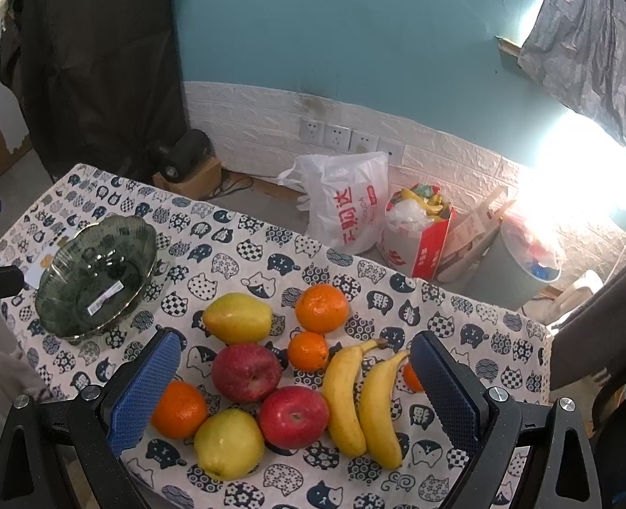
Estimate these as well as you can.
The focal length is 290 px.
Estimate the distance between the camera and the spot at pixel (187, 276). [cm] 37.1cm.
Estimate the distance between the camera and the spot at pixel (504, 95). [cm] 53.1cm.
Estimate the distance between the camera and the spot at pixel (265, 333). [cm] 32.2cm.
